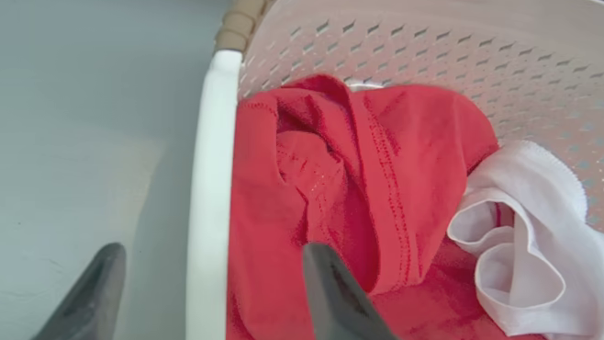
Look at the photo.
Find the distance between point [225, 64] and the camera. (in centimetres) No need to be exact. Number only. 12
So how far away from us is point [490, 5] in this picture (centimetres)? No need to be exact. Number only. 21
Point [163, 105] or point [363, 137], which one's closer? point [363, 137]
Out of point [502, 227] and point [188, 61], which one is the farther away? point [188, 61]
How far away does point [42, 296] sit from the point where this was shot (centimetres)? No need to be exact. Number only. 22
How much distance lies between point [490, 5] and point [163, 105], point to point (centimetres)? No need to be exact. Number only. 17
